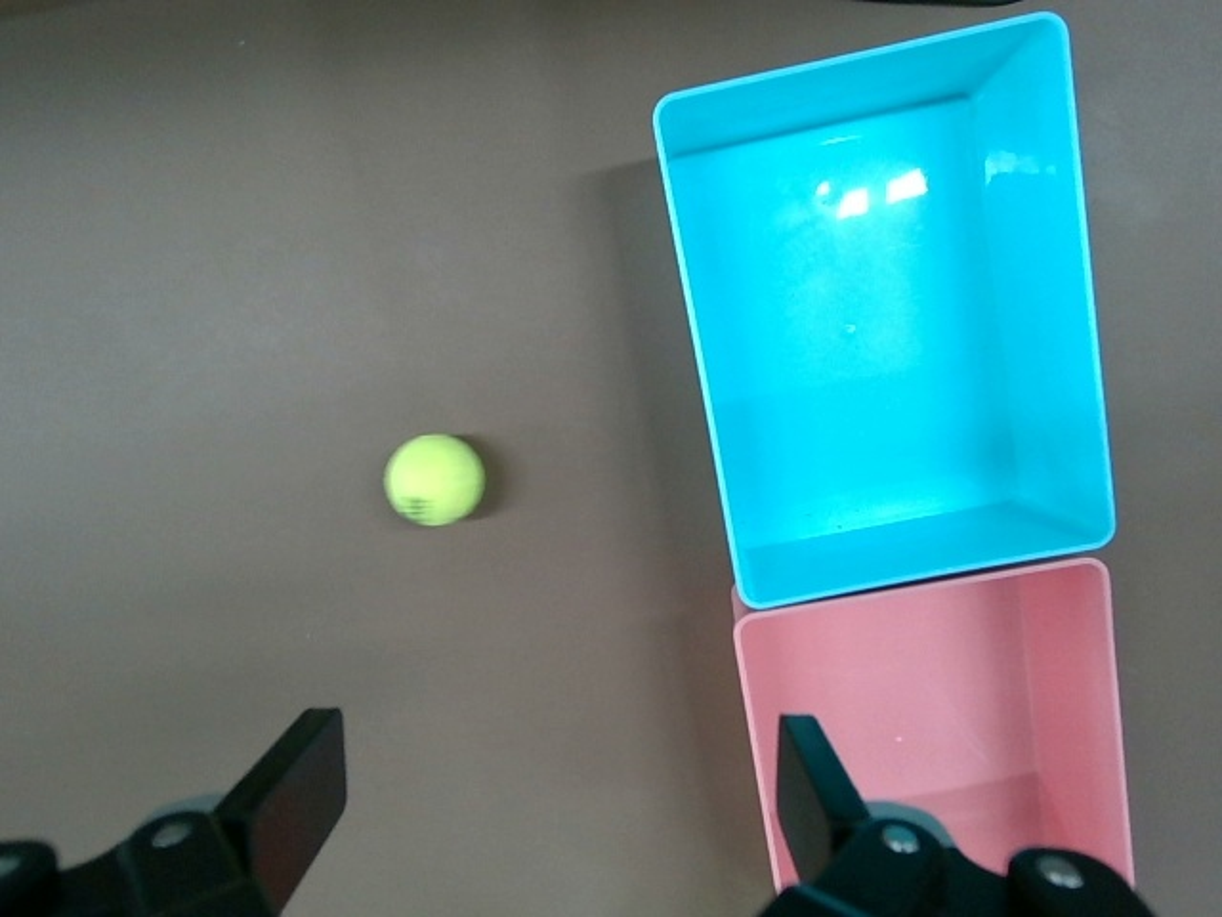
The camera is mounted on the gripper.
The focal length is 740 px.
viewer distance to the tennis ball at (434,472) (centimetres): 53
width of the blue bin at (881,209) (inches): 10
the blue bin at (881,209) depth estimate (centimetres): 53
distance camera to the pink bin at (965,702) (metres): 0.58
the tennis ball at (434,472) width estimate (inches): 3
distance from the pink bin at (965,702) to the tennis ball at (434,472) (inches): 18
